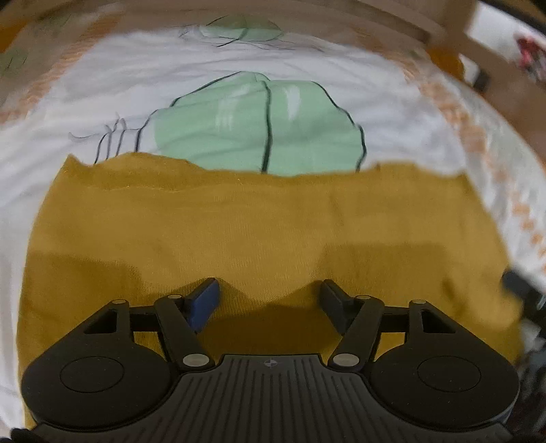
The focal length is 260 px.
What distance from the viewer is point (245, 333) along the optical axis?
12.7 centimetres

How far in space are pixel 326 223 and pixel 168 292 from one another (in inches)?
4.42

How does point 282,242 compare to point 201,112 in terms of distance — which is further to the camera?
point 201,112

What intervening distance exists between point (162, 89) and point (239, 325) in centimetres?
28.6

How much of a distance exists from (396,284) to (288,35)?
612mm

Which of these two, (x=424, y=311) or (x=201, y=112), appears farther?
(x=201, y=112)

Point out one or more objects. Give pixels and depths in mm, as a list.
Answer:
- white bedsheet [102, 94]: 242 mm
- mustard-yellow knit garment [266, 221]: 171 mm

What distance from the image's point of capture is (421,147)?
0.875ft

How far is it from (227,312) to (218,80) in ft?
0.91

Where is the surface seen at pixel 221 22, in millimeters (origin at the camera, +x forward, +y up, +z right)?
(506, 556, -130)

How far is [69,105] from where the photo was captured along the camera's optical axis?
228 millimetres

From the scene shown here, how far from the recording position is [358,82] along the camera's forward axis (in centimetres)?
35.5

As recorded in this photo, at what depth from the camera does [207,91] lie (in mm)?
263

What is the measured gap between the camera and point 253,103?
0.842 ft

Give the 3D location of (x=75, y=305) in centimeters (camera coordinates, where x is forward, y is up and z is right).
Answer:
(11.0, -4.5, -11.3)

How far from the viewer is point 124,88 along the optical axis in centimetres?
25.1

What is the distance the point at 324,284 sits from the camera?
13.2 centimetres

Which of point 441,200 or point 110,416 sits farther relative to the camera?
point 441,200
